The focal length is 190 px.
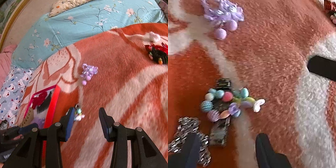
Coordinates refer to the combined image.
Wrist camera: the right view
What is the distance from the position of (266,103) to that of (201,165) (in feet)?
0.335

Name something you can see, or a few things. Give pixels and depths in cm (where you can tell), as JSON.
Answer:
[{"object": "orange-and-white blanket", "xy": [266, 60], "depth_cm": 26.2}, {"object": "silver chain", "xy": [184, 132]}, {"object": "lilac hair tie", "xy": [222, 14]}]

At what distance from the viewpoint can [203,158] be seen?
0.182 metres

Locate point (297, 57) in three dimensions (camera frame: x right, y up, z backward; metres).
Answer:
(0.068, 0.039, -0.274)

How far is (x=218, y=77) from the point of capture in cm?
24.1

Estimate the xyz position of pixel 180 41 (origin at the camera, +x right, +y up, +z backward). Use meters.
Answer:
(-0.107, 0.066, -0.265)

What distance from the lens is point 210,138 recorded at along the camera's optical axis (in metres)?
0.196

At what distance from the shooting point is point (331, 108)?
0.766 feet

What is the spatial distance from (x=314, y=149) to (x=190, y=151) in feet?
0.467

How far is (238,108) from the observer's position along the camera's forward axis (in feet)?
0.717

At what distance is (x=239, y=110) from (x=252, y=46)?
0.353 feet

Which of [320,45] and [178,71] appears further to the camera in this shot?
[320,45]

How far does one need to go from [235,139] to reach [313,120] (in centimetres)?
9.5

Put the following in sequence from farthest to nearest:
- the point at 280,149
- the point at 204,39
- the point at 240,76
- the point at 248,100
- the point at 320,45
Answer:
the point at 320,45 → the point at 204,39 → the point at 240,76 → the point at 248,100 → the point at 280,149

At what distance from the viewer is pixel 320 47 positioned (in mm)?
299

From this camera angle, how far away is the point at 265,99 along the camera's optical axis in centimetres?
22.7

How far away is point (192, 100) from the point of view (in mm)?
219

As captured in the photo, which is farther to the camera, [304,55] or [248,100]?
[304,55]
